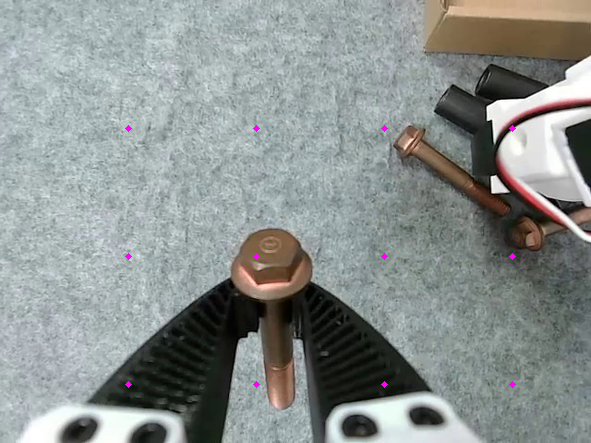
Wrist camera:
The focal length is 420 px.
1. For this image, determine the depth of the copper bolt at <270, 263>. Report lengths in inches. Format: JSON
{"result_in": 4.4}
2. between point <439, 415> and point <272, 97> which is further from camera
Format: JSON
{"result": "point <272, 97>"}
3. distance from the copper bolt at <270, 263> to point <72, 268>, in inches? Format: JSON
{"result_in": 7.4}
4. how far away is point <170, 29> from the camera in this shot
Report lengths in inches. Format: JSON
{"result_in": 10.4}
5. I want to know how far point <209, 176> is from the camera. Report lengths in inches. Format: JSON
{"result_in": 9.9}
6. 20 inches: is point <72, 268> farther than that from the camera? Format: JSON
{"result": false}
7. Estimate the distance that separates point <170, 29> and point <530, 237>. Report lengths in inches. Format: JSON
{"result_in": 9.6}
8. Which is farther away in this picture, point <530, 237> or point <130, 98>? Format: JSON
{"result": "point <130, 98>"}
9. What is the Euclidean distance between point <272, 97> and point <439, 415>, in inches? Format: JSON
{"result_in": 8.3}
